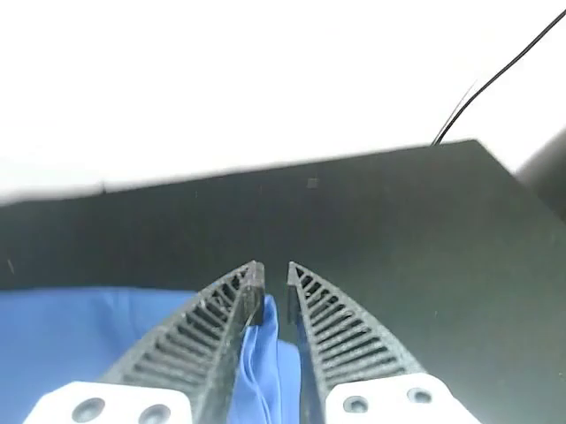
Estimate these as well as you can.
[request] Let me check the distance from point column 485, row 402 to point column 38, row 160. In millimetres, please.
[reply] roughly 346 millimetres
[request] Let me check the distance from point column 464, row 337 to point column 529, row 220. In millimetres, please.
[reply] roughly 152 millimetres
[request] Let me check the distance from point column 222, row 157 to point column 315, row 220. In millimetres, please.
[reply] roughly 111 millimetres
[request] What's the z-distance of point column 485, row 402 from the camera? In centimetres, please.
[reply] roughly 23.8 centimetres
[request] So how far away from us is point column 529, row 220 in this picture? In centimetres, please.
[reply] roughly 35.4 centimetres
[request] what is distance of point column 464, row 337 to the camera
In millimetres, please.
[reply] roughly 265 millimetres
